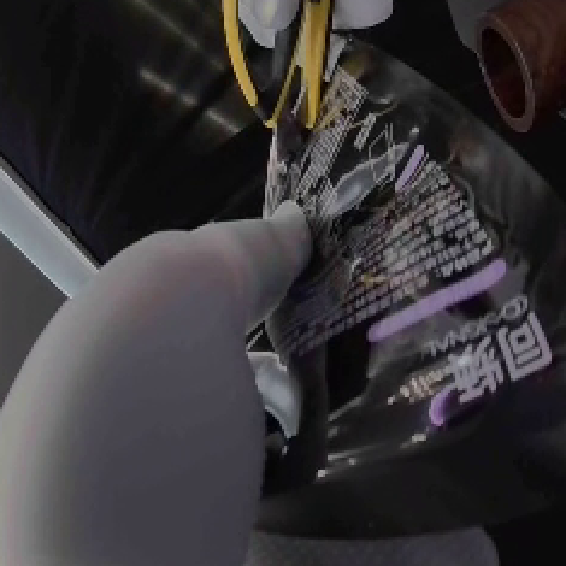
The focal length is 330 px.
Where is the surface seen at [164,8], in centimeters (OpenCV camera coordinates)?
(-34.8, -72.1, 87.5)

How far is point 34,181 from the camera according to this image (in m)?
1.179

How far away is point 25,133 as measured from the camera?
1041mm

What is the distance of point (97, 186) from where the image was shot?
1.225m

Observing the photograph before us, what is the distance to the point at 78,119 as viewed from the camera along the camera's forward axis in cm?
104.8

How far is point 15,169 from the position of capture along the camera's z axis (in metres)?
1.127

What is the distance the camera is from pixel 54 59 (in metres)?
0.900

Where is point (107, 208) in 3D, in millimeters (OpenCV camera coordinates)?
(-767, -273, 1288)

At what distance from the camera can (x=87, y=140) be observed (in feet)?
3.628

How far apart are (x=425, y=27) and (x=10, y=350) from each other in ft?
5.907

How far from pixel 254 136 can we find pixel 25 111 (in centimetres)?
95.1

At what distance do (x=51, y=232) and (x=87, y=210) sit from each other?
8.09 inches

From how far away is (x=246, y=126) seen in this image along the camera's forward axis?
113.1 centimetres

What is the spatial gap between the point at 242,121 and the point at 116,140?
49.8 cm

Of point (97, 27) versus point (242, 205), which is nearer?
point (97, 27)

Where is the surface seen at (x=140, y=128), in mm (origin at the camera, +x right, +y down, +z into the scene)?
(-521, -476, 1105)

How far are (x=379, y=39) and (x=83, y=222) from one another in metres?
1.371

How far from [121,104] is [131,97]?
0.152 feet

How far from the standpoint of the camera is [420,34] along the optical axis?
0.961 meters
